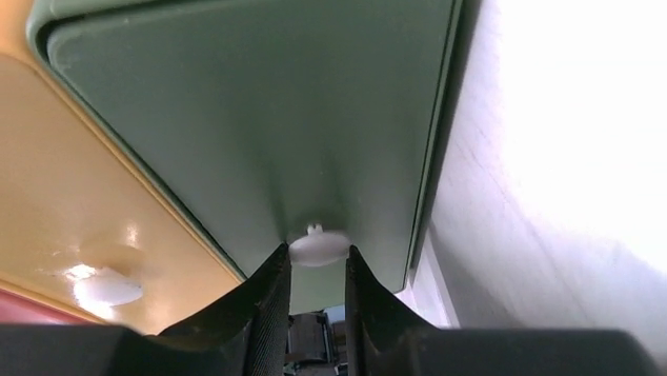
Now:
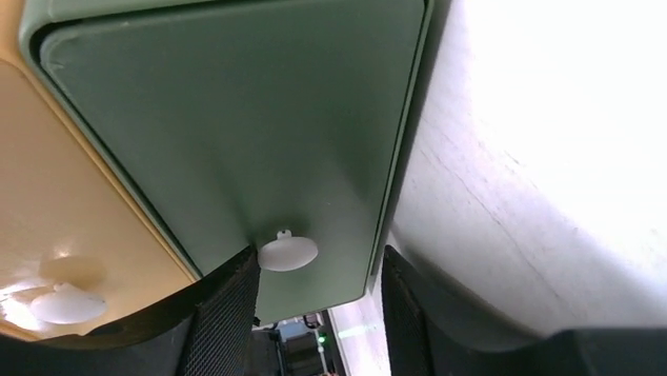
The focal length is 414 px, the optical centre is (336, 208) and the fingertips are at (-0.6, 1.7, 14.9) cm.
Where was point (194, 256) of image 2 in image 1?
[227, 248]
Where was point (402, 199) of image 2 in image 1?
[438, 197]
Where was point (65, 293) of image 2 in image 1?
[105, 276]
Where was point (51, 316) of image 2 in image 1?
[92, 298]
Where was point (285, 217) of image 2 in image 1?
[318, 211]
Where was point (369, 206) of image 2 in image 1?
[405, 200]
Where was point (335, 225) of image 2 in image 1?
[371, 219]
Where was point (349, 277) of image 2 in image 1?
[389, 270]
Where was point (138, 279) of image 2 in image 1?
[173, 267]
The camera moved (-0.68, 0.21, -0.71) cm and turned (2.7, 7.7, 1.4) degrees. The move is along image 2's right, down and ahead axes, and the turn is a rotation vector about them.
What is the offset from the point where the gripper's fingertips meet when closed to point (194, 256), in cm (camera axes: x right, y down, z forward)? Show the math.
Match in image 1: (227, 248)
Lens distortion: small
Without the rotation = (227, 248) rotated by (-2.7, -7.7, -1.4) degrees = (165, 274)
Shift in x = 165 - 194 = -29 px
Pixels from centre = 165 - 336 = -171 px
Depth = (focal length · move right - pixels from centre · move ahead) / shift = (414 · (-0.68) - (-171) · (-0.71)) / (-29) = (-281.52 - 121.41) / (-29) = -402.93 / (-29) = 13.9 cm
Right of the camera = (x - centre x) · depth / focal length = (194 - 336) · 13.9 / 414 = -4.8 cm
Down from the camera = (y - centre y) · depth / focal length = (256 - 208) · 13.9 / 414 = 1.6 cm
From the fingertips = (right, down, depth) - fingertips = (-4.8, 1.6, 13.9) - (-0.6, 1.7, 14.9) = (-4.2, -0.1, -1.0) cm
Between the fingers? maybe
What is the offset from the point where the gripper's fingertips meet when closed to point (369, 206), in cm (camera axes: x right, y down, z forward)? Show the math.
Match in image 1: (405, 200)
Lens distortion: small
Without the rotation = (405, 200) rotated by (-2.7, -7.7, -1.4) degrees = (349, 219)
Shift in x = 349 - 369 = -20 px
Pixels from centre = 349 - 336 = 13 px
Depth = (focal length · move right - pixels from centre · move ahead) / shift = (414 · (-0.68) - 13 · (-0.71)) / (-20) = (-281.52 - (-9.23)) / (-20) = -272.29 / (-20) = 13.6 cm
Right of the camera = (x - centre x) · depth / focal length = (369 - 336) · 13.6 / 414 = 1.1 cm
Down from the camera = (y - centre y) · depth / focal length = (206 - 208) · 13.6 / 414 = -0.1 cm
From the fingertips = (right, down, depth) - fingertips = (1.1, -0.1, 13.6) - (-0.6, 1.7, 14.9) = (1.7, -1.8, -1.3) cm
Between the fingers? no
